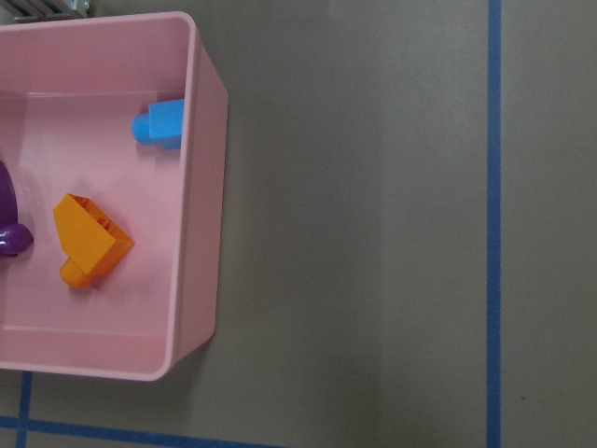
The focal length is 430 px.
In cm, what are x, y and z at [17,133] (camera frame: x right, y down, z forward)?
(-27.4, -8.6, 41.7)

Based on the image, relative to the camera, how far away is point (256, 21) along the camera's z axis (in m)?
0.393

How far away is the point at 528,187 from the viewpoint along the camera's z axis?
33.9 cm

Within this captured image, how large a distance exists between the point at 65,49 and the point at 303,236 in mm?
239

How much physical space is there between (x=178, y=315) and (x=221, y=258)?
10.0cm

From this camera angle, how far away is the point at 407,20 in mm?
372

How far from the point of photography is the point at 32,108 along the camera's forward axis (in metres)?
0.418

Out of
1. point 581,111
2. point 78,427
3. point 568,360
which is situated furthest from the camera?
point 78,427

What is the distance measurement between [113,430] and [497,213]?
0.366 meters

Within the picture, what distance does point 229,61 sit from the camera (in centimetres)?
39.3

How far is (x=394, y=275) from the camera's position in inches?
13.65

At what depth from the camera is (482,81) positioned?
35.5cm

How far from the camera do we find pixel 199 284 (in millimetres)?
316

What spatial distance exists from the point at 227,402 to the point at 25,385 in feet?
0.618

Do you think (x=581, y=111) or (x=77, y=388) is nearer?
(x=581, y=111)

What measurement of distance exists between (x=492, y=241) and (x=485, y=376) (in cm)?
10.3

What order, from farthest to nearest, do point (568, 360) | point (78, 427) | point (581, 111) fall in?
point (78, 427) → point (581, 111) → point (568, 360)

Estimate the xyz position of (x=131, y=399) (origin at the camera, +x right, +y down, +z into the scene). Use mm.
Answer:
(-144, 151, 368)

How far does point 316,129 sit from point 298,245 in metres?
0.101

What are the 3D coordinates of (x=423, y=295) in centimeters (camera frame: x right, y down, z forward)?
(9.8, 5.8, 34.1)

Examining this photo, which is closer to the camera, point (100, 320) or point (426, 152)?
point (426, 152)

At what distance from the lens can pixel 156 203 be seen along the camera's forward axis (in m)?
0.385

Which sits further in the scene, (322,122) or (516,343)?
(322,122)
